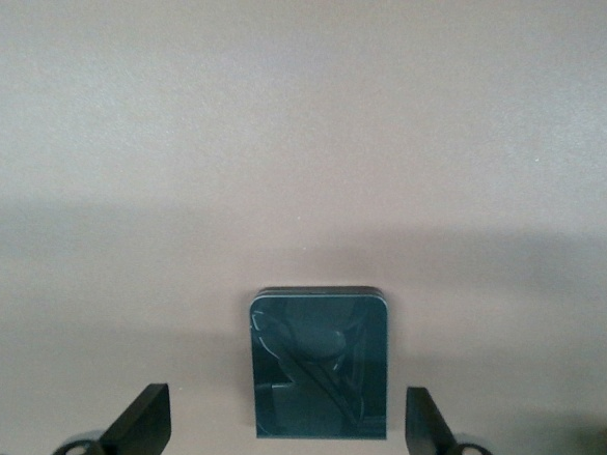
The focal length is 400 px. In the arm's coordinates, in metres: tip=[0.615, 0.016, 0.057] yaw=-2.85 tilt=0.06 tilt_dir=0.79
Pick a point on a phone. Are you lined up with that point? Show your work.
Phone: at (320, 364)
Going straight down, the gripper lands at: (301, 352)
Offset right in the image ≈ 0.010 m
Offset up in the image ≈ -0.006 m
Image right, in the arm's axes = (cos(yaw), sin(yaw)) = (cos(-2.85), sin(-2.85)) = (-0.958, -0.287)
Image up, in the arm's axes = (-sin(yaw), cos(yaw)) = (0.287, -0.958)
Move = offset right * image right + offset up * image up = 0.010 * (-0.958, -0.287) + (-0.006) * (0.287, -0.958) = (-0.011, 0.003) m
Target = tip + move = (0.615, 0.016) + (-0.011, 0.003) = (0.604, 0.019) m
Distance to move = sqrt((-0.011)^2 + 0.003^2) = 0.011 m
Lined up (within 0.02 m)? 0.011 < 0.02, so yes
